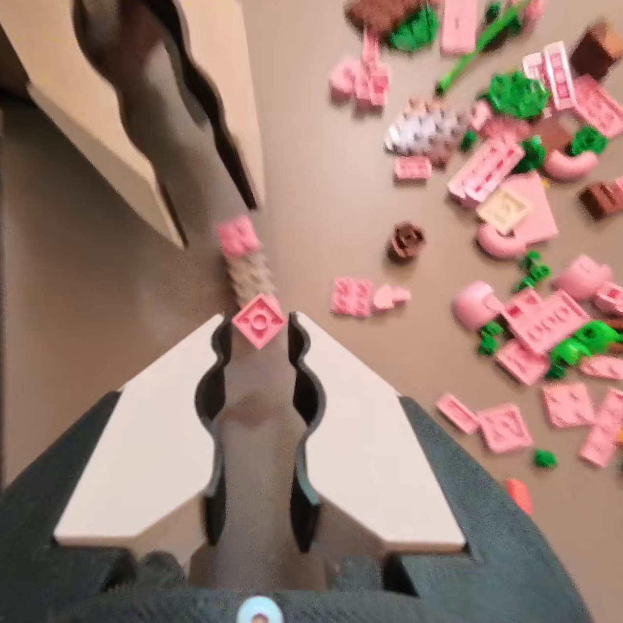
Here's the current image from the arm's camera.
Operator: Tell me which of the surface at 422,25 and the surface at 430,274 is more distant from the lens.
Robot: surface at 422,25
Operator: What's the distance to the surface at 460,45 from the camera position? [centimeters] Digits only.
Robot: 22.9
Operator: how far between the surface at 223,171 and the surface at 430,274
[centimeters] Digits only.
Robot: 11.9
Operator: I want to know how far the surface at 461,29 is from the camera. [centimeters] Digits only.
Robot: 23.2
Operator: I'd like to know which is nearer the camera: the surface at 223,171 or the surface at 528,355.
Robot: surface at 528,355
